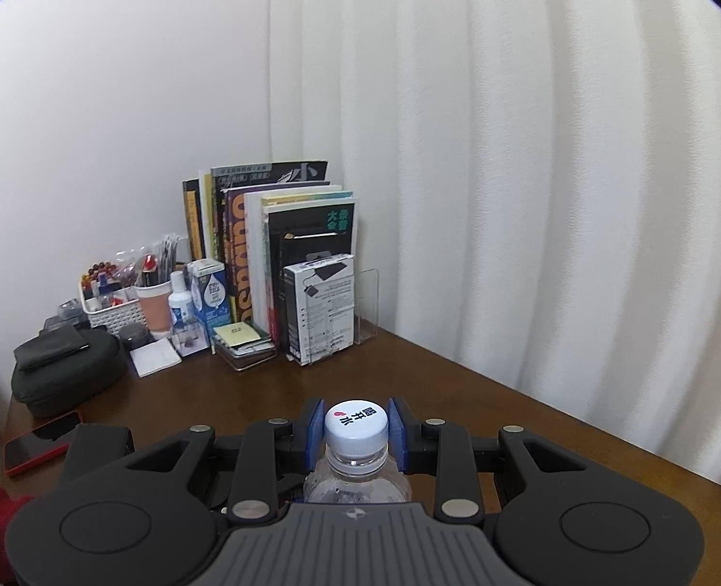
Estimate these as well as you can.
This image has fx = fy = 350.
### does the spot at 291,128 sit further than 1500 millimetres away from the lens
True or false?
false

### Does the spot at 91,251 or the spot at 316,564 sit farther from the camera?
spot at 91,251

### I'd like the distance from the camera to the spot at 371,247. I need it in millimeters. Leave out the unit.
641

